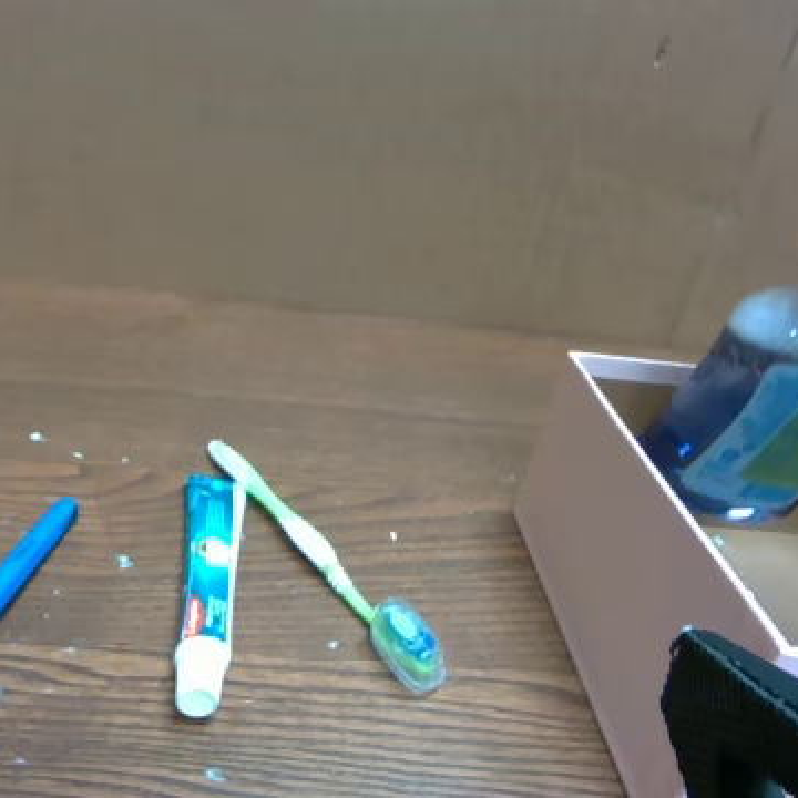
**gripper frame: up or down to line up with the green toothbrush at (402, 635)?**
down

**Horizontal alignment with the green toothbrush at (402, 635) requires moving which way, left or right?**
right

